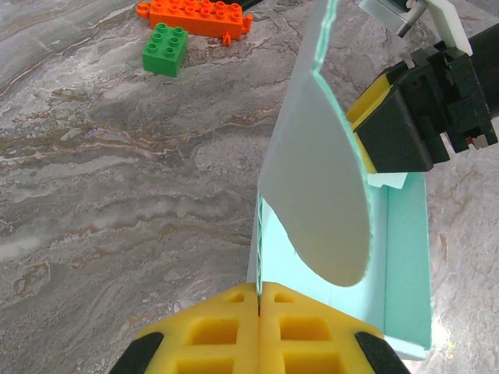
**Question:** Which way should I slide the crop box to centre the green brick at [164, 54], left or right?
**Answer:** left

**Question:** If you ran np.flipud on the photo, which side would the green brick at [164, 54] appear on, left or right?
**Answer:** left

